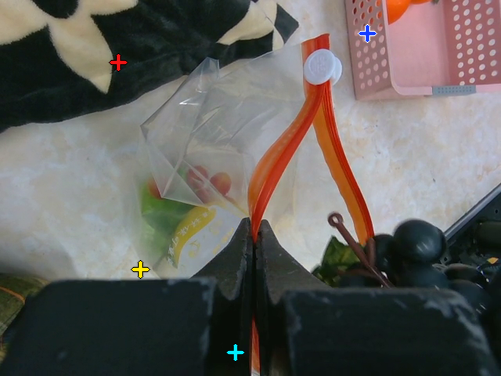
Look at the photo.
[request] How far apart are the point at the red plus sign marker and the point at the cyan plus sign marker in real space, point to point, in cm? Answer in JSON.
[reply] {"value_cm": 27.9}
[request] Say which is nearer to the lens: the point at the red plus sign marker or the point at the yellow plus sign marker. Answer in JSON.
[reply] {"value": "point at the red plus sign marker"}
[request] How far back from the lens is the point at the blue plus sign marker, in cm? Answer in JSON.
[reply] {"value_cm": 39.9}
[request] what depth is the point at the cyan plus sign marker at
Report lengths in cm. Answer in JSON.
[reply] {"value_cm": 6.1}
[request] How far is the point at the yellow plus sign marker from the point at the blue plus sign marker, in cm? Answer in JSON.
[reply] {"value_cm": 41.3}
